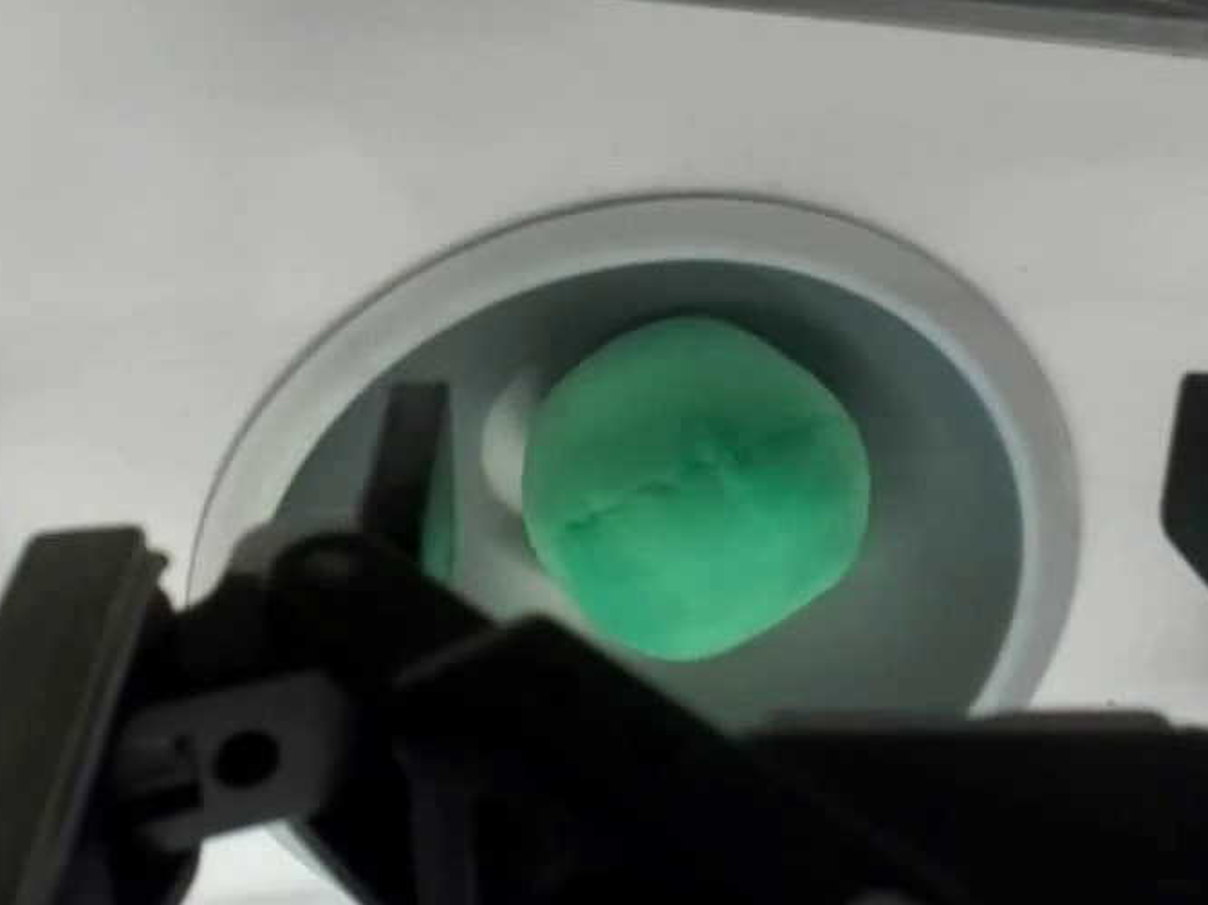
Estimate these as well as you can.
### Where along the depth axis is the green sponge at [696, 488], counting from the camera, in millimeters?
about 209 mm

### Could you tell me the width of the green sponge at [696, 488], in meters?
about 0.056 m

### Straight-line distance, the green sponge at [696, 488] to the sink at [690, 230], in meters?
about 0.041 m

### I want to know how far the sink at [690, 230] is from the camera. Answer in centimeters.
about 20.8 cm

